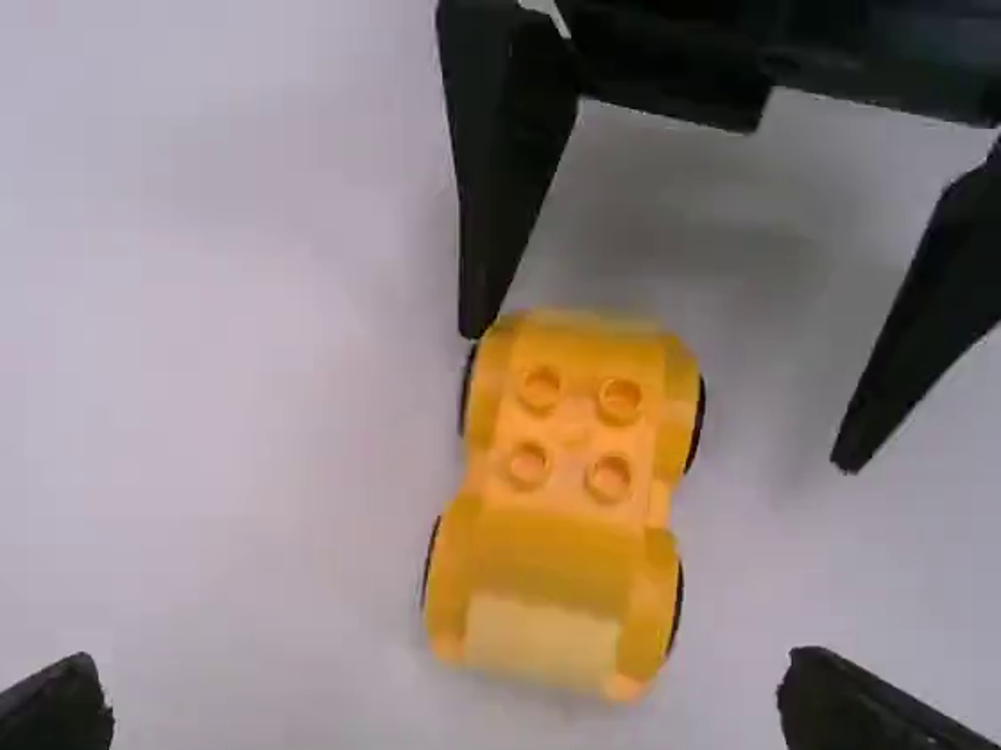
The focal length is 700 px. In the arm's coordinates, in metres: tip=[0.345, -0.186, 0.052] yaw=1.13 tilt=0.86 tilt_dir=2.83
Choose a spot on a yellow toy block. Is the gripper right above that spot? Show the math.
Yellow toy block: at (554, 577)
Spot straight below the gripper: (498, 707)
Gap right in the image ~ 0.016 m
Gap up in the image ~ 0.025 m
Image right, in the arm's axes = (cos(yaw), sin(yaw)) = (cos(1.13), sin(1.13)) = (0.427, 0.904)
Image up, in the arm's axes = (-sin(yaw), cos(yaw)) = (-0.904, 0.427)
Move = gap right * image right + gap up * image up = 0.016 * (0.427, 0.904) + 0.025 * (-0.904, 0.427) = (-0.016, 0.025) m
Target = tip + move = (0.345, -0.186) + (-0.016, 0.025) = (0.329, -0.161) m
Length of the move = sqrt((-0.016)**2 + 0.025**2) = 0.030 m
Lined up (within 0.02 m)? 0.030 >= 0.02, so no
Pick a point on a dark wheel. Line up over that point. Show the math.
Dark wheel: at (697, 430)
Spot straight below the gripper: (498, 707)
Gap right in the image ~ 0.052 m
Gap up in the image ~ 0.062 m
Image right, in the arm's axes = (cos(yaw), sin(yaw)) = (cos(1.13), sin(1.13)) = (0.427, 0.904)
Image up, in the arm's axes = (-sin(yaw), cos(yaw)) = (-0.904, 0.427)
Move = gap right * image right + gap up * image up = 0.052 * (0.427, 0.904) + 0.062 * (-0.904, 0.427) = (-0.034, 0.073) m
Target = tip + move = (0.345, -0.186) + (-0.034, 0.073) = (0.311, -0.113) m
Length of the move = sqrt((-0.034)**2 + 0.073**2) = 0.081 m
Lined up before moving (within 0.02 m)? 0.081 >= 0.02, so no
